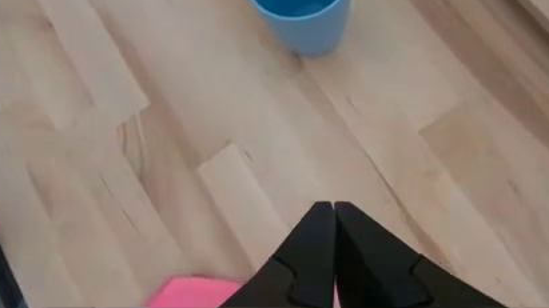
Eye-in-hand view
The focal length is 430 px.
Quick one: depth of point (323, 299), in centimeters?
6.2 centimeters or so.
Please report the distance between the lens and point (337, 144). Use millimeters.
Its depth is about 374 millimeters.
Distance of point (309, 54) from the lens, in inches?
I'd say 14.8 inches.
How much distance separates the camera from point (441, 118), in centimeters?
36.0 centimeters or so.
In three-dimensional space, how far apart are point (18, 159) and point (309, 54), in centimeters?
About 30.0 centimeters, straight-line.
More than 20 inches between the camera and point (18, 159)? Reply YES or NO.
NO.
